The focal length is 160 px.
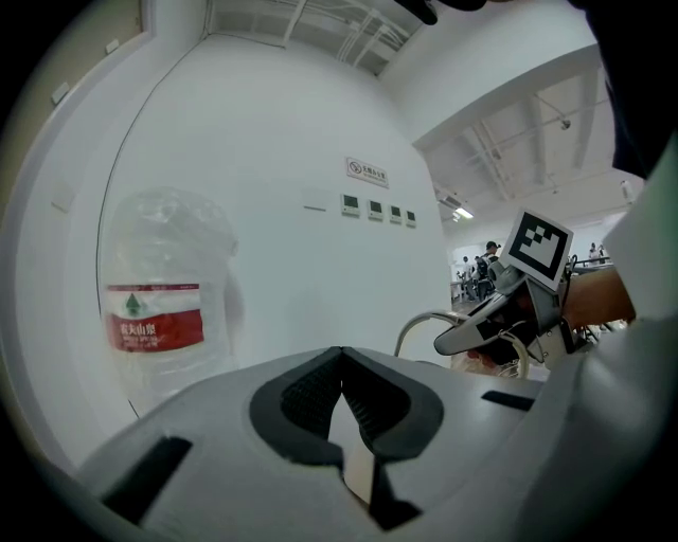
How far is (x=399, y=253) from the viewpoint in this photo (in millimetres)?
756

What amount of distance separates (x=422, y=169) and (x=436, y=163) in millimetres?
2519

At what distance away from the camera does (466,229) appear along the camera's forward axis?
466.6cm

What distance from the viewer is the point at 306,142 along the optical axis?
58.9 cm

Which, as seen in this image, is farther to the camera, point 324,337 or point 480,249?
point 480,249

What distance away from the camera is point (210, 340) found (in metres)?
0.25

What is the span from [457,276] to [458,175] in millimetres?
3042

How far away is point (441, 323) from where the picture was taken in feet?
2.88

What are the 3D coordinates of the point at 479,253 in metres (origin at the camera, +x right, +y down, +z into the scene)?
(4.988, -0.620, 4.612)

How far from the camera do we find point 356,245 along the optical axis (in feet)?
2.10

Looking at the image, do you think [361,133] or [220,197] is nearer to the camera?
[220,197]

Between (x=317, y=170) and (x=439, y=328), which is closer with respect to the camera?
(x=317, y=170)

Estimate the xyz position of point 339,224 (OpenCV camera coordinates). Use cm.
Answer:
(0.4, -18.1, 61.5)

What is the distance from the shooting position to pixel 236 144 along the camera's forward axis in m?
0.45

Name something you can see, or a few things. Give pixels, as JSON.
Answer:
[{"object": "handle", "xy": [425, 324]}]

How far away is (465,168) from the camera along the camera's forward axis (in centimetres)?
260.8

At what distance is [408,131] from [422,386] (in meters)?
1.61

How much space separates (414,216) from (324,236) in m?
0.60
